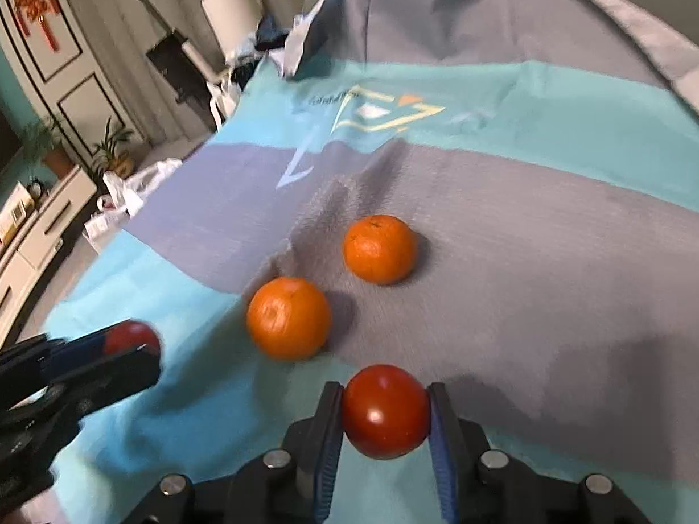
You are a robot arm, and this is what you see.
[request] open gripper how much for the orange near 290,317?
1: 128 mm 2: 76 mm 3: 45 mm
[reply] 3: 45 mm
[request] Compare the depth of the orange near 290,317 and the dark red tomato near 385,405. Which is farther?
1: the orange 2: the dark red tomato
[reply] 1: the orange
